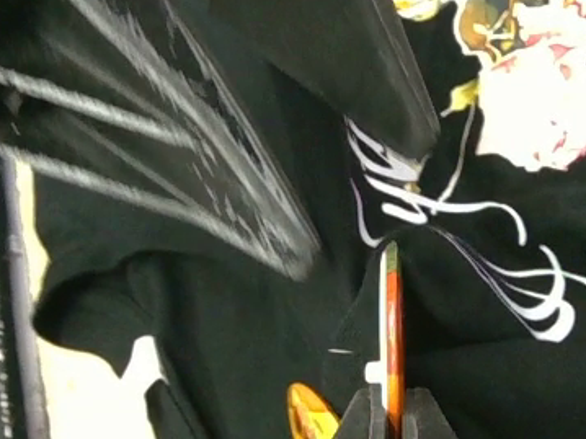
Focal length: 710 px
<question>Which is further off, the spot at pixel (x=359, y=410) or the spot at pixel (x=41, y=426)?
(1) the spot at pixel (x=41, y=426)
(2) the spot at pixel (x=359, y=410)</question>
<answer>1</answer>
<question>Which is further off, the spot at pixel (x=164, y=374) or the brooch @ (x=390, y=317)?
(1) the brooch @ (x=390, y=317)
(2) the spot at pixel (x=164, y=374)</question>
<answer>2</answer>
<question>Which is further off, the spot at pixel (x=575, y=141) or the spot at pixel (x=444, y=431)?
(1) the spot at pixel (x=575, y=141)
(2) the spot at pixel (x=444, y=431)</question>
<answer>1</answer>
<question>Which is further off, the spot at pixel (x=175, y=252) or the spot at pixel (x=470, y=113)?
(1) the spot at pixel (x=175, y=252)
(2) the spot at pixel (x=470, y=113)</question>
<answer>1</answer>
